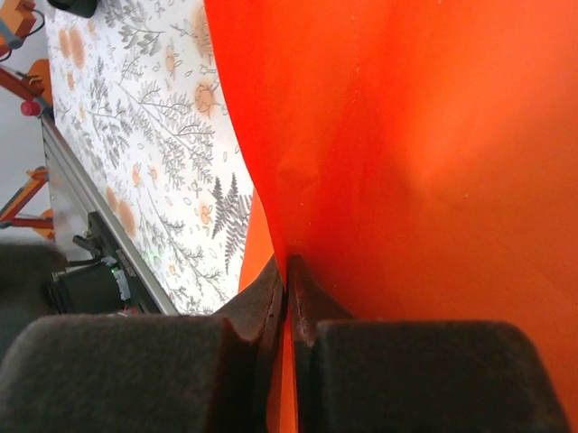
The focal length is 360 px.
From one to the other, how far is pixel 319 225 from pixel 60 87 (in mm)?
443

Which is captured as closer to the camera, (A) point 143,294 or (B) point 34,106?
(A) point 143,294

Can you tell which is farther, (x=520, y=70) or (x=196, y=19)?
(x=196, y=19)

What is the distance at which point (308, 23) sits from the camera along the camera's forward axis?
0.461ft

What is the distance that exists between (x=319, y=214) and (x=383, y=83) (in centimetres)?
5.8

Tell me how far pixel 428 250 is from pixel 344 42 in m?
0.088

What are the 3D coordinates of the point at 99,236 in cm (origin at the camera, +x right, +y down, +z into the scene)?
(-23.8, 2.7, 43.9)

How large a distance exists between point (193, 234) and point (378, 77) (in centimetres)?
19.2

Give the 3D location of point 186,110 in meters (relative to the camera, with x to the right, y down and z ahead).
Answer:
(-0.071, -0.071, 0.241)

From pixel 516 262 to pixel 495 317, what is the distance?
23 millimetres

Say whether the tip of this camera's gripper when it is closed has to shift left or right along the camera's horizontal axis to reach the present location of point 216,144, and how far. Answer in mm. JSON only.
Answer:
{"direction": "left", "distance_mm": 46}

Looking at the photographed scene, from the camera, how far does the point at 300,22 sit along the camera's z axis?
0.462 ft

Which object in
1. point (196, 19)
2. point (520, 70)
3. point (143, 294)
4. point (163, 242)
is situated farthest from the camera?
point (143, 294)

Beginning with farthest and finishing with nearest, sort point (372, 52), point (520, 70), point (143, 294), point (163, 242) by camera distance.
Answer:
1. point (143, 294)
2. point (163, 242)
3. point (372, 52)
4. point (520, 70)

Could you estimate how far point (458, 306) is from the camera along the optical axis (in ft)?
0.447

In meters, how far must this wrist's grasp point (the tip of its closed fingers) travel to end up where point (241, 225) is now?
0.085

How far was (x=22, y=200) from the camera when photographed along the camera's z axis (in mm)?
614

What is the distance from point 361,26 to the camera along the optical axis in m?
0.135

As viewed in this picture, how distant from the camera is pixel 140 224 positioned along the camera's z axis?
1.160 ft

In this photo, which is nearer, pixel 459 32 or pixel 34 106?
pixel 459 32

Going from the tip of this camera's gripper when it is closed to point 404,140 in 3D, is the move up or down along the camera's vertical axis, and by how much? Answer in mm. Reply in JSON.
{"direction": "up", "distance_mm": 48}

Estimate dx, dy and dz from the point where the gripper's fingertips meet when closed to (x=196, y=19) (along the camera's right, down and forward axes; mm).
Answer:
(-54, -135, 59)

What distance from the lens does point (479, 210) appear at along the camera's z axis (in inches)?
4.83

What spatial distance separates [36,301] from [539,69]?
0.426 meters

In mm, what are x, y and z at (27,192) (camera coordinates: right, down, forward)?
(-458, -39, 612)

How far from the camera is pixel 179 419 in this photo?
0.095ft

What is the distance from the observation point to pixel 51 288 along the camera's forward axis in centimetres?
37.2
